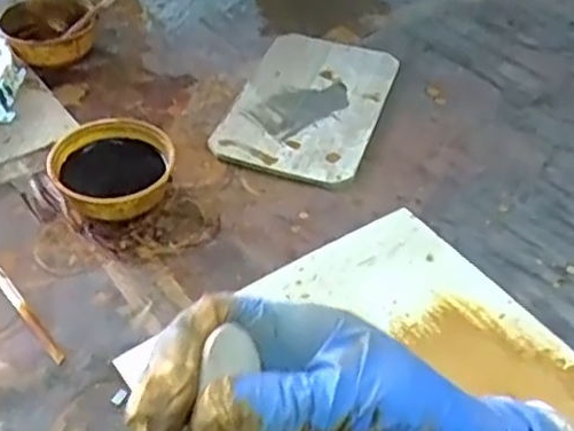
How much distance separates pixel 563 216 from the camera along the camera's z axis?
0.69 m

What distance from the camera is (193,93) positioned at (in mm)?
822

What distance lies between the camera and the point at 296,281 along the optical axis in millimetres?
624

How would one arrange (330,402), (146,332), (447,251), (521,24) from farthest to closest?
(521,24) > (447,251) > (146,332) > (330,402)

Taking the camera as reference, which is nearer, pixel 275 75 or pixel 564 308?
pixel 564 308

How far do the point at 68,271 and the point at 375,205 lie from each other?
0.973 feet

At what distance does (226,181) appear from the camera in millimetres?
722

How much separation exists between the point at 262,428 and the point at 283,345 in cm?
2.9

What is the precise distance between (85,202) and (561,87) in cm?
55.5

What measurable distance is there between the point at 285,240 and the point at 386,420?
470mm

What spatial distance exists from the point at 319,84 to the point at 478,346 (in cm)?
36.9

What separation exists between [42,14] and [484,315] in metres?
0.61

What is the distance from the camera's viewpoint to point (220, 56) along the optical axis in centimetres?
88.3

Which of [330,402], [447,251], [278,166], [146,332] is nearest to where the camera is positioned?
[330,402]

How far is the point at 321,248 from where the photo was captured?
2.090 ft

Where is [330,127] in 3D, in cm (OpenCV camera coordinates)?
(4.6, -9.3, 76.3)

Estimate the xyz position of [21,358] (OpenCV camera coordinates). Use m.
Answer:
(-0.210, 0.113, 0.566)

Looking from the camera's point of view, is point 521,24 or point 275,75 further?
point 521,24

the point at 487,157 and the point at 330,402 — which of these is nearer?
the point at 330,402

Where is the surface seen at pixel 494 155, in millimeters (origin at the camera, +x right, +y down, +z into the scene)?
(218, -63, 751)

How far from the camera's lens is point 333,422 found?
19.9cm

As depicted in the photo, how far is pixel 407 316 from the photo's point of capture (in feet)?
1.96

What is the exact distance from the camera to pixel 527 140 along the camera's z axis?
0.77 meters
